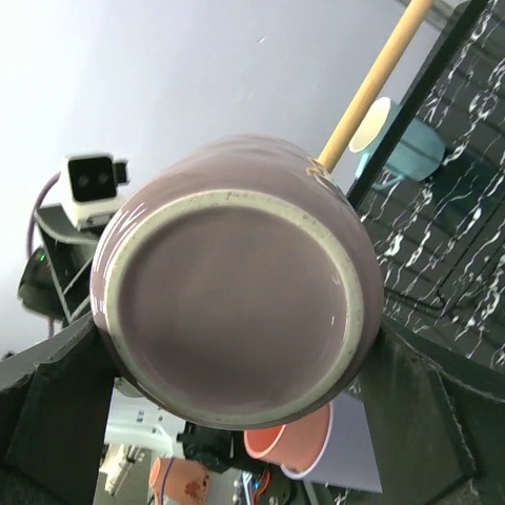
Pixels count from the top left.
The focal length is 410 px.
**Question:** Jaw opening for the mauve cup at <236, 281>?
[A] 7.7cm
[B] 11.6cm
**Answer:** A

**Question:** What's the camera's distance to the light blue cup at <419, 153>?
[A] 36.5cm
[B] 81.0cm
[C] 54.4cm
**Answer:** C

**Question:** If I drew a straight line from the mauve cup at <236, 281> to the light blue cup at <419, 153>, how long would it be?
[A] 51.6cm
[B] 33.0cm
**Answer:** A

